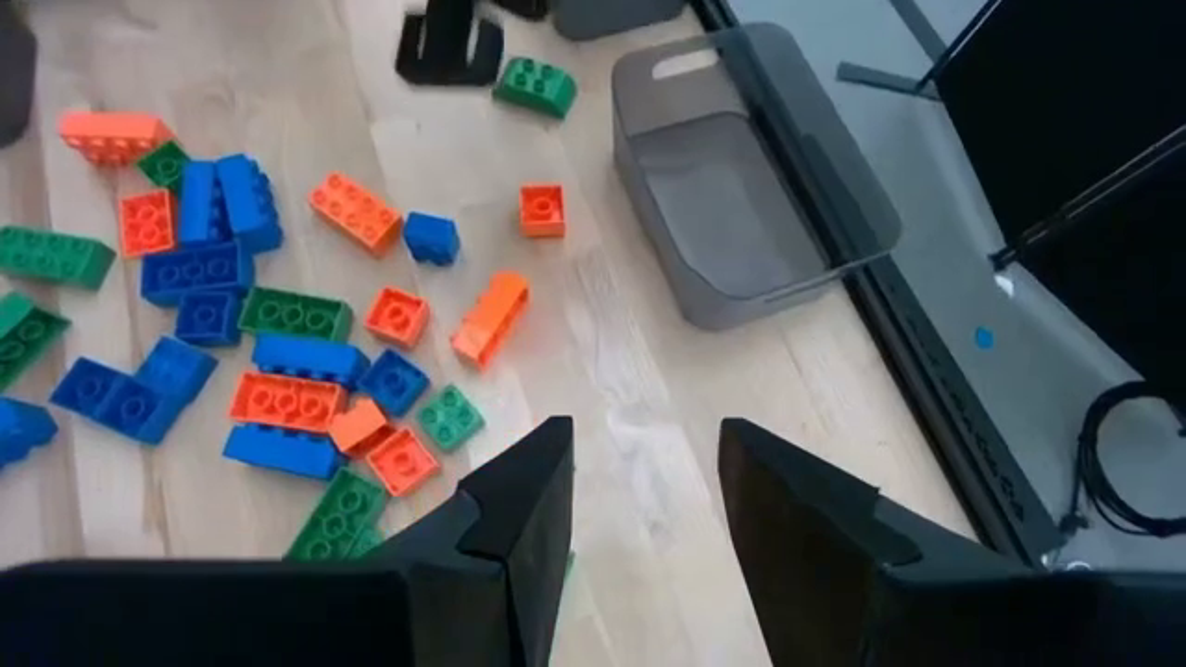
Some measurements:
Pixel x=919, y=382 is 1.6cm above the table.
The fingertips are 29.5cm off the table.
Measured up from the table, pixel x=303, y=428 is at 2.5cm.
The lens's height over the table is 40.3cm.
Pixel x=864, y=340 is 0.0cm above the table.
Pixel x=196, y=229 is 3.2cm above the table.
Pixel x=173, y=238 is 2.2cm above the table.
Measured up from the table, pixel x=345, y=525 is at 2.2cm.
